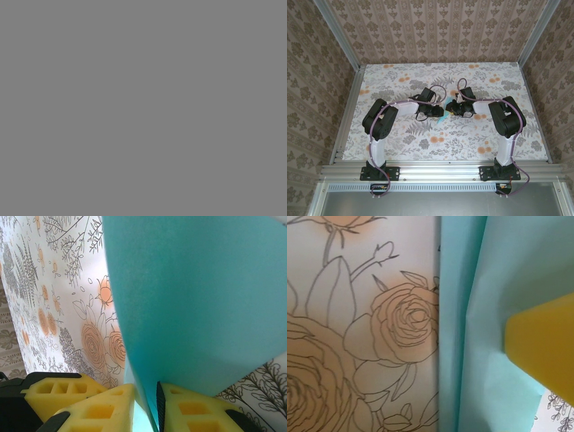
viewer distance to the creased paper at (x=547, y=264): 9.3 cm
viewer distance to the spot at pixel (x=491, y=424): 9.8 cm
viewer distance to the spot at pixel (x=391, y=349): 8.6 cm
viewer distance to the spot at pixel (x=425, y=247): 9.0 cm
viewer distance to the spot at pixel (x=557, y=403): 12.4 cm
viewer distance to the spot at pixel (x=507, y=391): 9.9 cm
